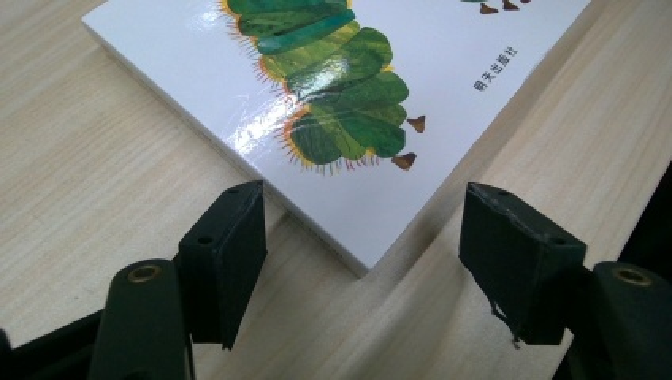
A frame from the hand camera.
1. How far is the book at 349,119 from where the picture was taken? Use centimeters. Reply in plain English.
The camera is 10.8 cm from the book at 349,119.
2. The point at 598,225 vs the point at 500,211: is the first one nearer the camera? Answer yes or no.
no
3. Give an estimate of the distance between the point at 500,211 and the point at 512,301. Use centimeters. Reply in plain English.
About 2.0 cm.
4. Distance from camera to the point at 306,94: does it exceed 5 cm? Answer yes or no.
yes
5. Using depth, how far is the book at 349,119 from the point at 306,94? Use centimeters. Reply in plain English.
1.6 cm
